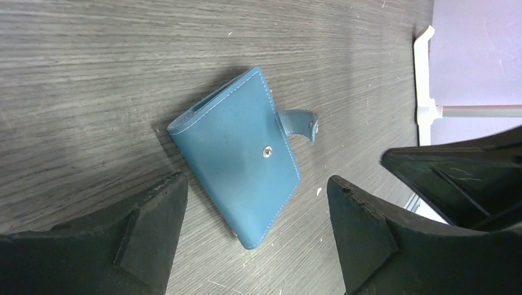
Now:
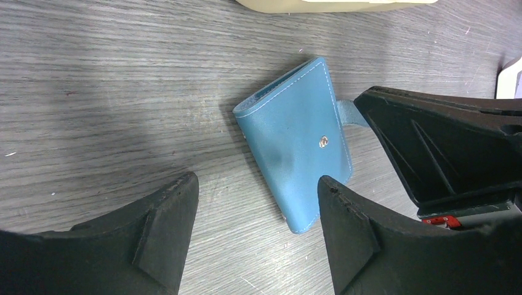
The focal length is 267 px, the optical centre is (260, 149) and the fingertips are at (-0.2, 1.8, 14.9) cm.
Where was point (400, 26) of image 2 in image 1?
[324, 2]
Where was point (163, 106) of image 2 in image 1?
[79, 111]
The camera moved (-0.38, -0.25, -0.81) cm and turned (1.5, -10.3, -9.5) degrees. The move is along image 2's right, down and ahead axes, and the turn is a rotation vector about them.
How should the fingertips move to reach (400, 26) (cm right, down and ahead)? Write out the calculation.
In image 1: (324, 2)
Lens distortion: small
Corrected for the turn = (324, 2) rotated by (-1.5, 10.3, 9.5) degrees = (401, 18)
Shift in y = 18 - 26 = -8 px, too small to triangulate
Depth: about 24.0 cm
Right of the camera: about 12.7 cm
Down from the camera: about -11.2 cm
From the fingertips = (right, down, depth) - fingertips = (12.7, -11.2, 24.0) - (-0.2, 1.8, 14.9) = (12.9, -13.0, 9.1) cm
Between the fingers? no
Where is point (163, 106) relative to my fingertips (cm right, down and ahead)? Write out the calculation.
In image 1: (79, 111)
Lens distortion: small, but the point shifts too little to triangulate reliably
Depth: about 13.3 cm
Right of the camera = (x - centre x) * depth / focal length = (163 - 260) * 13.3 / 267 = -4.8 cm
Down from the camera = (y - centre y) * depth / focal length = (106 - 149) * 13.3 / 267 = -2.1 cm
From the fingertips = (right, down, depth) - fingertips = (-4.8, -2.1, 13.3) - (-0.2, 1.8, 14.9) = (-4.6, -3.9, -1.6) cm
Between the fingers? no
